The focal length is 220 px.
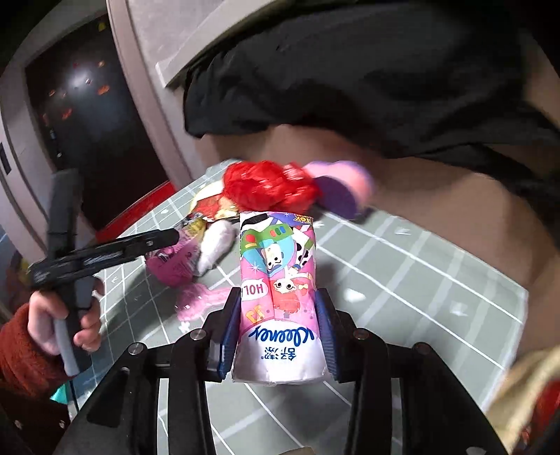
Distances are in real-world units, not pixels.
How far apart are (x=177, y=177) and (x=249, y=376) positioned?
0.81 m

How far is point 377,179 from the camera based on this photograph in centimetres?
23.4

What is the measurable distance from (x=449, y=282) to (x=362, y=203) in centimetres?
12.5

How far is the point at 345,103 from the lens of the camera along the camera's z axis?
0.536 ft

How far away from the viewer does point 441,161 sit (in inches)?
5.68

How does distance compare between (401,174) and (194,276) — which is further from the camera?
(194,276)

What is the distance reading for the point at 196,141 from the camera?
2.246ft

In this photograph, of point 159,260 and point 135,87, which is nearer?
point 159,260

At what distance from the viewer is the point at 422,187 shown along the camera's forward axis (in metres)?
0.19

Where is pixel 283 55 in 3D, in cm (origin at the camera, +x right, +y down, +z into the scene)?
(0.6, -21.0, 18.3)

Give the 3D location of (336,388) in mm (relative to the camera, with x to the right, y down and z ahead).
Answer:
(44, 115, 130)

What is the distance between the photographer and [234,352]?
0.263ft

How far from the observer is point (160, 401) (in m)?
0.14

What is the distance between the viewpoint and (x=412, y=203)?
0.21 meters

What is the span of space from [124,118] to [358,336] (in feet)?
7.08

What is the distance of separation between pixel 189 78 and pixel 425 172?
516 mm

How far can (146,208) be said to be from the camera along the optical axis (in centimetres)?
170.1

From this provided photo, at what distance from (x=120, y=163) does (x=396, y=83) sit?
7.106 feet

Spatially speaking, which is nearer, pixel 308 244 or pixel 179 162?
pixel 308 244

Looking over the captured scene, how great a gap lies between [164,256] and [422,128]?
0.29 m

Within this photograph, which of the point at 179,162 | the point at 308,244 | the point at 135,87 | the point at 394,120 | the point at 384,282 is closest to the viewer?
the point at 308,244

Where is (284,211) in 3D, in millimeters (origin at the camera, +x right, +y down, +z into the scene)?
(6, -28, 235)

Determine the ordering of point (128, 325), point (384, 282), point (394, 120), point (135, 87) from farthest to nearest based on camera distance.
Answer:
point (135, 87), point (128, 325), point (384, 282), point (394, 120)
